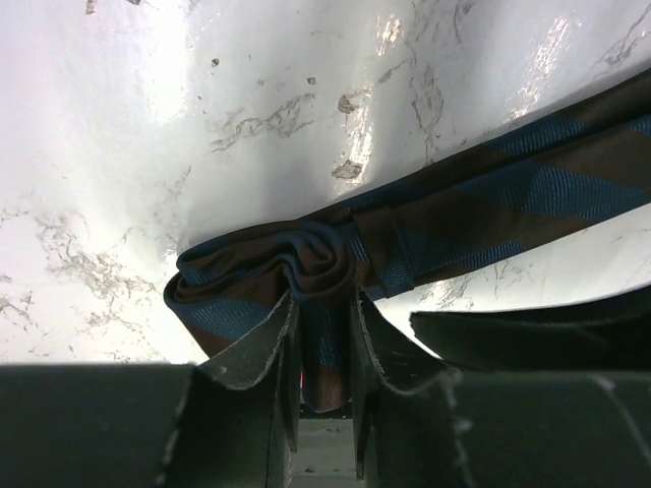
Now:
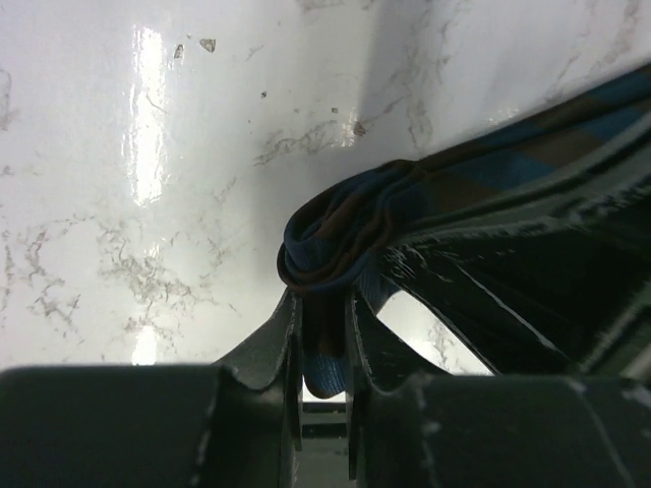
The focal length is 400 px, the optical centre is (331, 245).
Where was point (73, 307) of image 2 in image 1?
[27, 303]
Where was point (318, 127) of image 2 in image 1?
[291, 103]
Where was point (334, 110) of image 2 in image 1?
[310, 80]
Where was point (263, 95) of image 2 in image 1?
[215, 62]
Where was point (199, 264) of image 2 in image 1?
[161, 261]
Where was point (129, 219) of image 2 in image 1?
[70, 214]
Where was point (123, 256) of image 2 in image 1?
[72, 253]
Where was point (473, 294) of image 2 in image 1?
moved
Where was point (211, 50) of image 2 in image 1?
[135, 2]
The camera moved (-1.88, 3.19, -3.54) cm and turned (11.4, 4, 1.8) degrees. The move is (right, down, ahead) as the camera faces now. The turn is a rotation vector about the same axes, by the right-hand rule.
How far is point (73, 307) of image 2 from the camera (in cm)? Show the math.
Match in image 1: (27, 303)
Lens distortion: small
With the camera's turn undone = (27, 303) rotated by (-11.4, -4, -1.8) degrees = (-35, 406)
Disparity in x = -35 - 73 = -108 px
Pixels from centre = -35 - 331 = -366 px
Depth = (focal length * move right - pixels from centre * move ahead) / disparity = (400 * (-1.88) - (-366) * (-3.54)) / (-108) = (-752 - 1295.64) / (-108) = -2047.64 / (-108) = 19.0 cm
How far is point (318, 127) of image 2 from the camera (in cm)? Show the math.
Match in image 1: (291, 103)
Lens distortion: small
With the camera's turn undone = (291, 103) rotated by (-11.4, -4, -1.8) degrees = (262, 189)
Disparity in y = 189 - 127 = 62 px
Pixels from centre = 189 - 245 = -56 px
Depth = (focal length * move down - pixels from centre * move ahead) / disparity = (400 * 3.19 - (-56) * (-3.54)) / 62 = (1276 - 198.24) / 62 = 1077.76 / 62 = 17.4 cm
